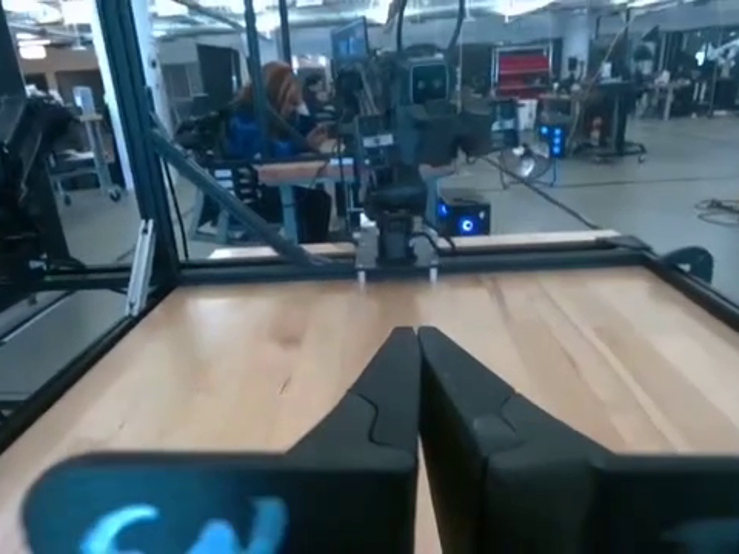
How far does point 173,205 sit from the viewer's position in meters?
0.745

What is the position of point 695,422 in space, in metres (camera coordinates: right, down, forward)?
(0.258, 0.115, 0.393)

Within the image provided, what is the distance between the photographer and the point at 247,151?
3.127ft

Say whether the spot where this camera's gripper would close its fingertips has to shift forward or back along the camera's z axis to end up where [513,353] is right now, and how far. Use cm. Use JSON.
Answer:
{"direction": "forward", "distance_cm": 39.5}

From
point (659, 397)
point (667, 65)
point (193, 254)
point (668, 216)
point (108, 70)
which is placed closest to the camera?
point (659, 397)

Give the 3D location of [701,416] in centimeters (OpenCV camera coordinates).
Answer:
(26.7, 11.2, 40.0)

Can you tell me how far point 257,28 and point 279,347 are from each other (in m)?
0.824

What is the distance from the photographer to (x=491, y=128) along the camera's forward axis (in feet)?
1.767

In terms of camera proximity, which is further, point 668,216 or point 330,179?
point 668,216

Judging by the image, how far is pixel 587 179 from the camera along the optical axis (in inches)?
142.19

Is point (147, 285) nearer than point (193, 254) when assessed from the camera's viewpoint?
Yes

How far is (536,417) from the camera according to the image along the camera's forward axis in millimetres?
68

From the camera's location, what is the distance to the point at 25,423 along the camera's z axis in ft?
1.480

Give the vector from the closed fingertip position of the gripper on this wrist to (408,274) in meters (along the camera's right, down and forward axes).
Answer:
(0.046, -0.022, 0.604)

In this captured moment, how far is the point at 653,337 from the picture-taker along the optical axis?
0.515m

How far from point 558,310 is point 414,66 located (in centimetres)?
31.8

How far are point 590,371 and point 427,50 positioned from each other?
36.9 cm

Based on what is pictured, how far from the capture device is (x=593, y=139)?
3.928 metres

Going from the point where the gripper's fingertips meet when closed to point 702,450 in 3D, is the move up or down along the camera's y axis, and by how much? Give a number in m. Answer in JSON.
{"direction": "down", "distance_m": 0.109}

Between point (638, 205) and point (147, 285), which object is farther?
point (638, 205)

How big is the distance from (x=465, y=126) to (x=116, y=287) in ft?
1.837

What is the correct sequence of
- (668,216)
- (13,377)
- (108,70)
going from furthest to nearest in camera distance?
(668,216)
(108,70)
(13,377)

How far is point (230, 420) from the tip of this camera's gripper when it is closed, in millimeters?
366

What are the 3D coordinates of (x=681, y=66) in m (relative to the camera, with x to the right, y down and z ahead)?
(2.416, -1.630, 3.855)

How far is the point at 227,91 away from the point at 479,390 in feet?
3.565

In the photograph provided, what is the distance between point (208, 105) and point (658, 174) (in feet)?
12.742

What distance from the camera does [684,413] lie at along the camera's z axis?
0.406 meters
